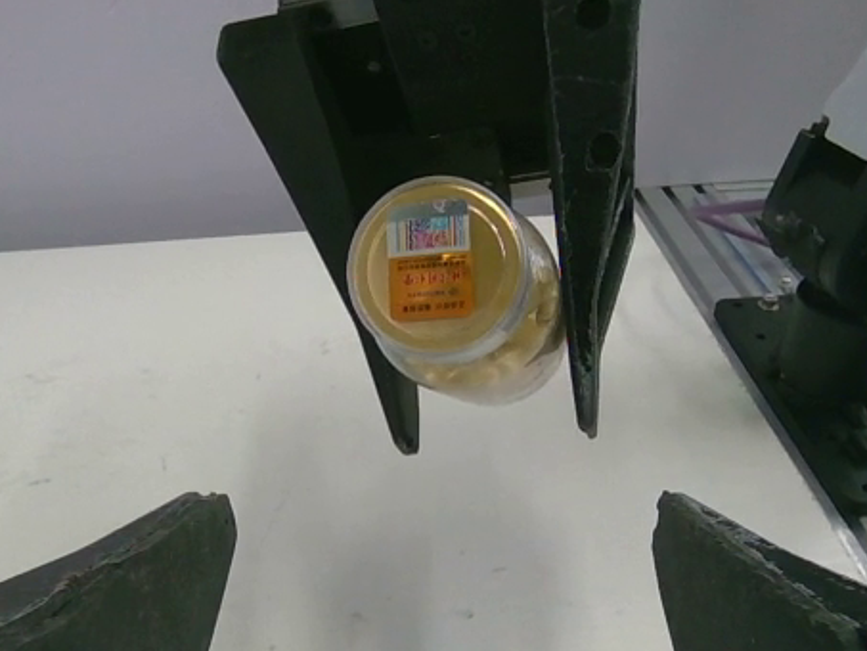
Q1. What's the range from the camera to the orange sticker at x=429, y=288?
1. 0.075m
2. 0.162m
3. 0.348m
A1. 2

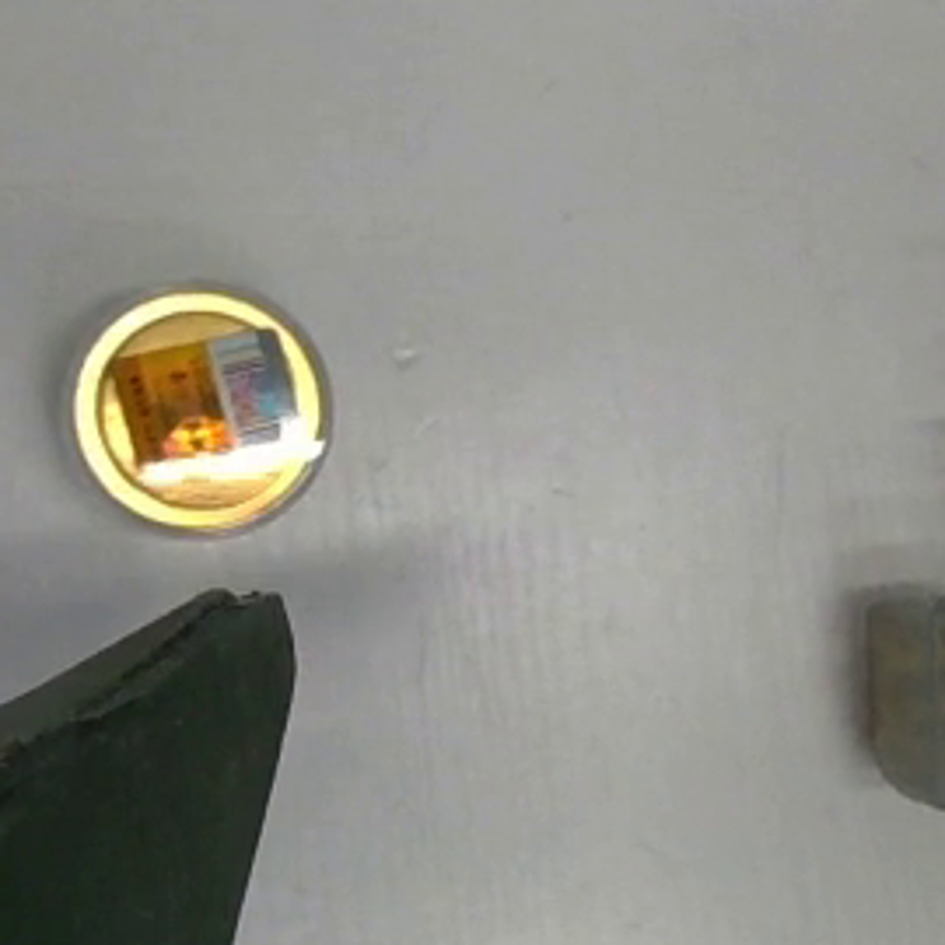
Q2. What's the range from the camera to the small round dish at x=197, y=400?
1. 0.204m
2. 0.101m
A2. 1

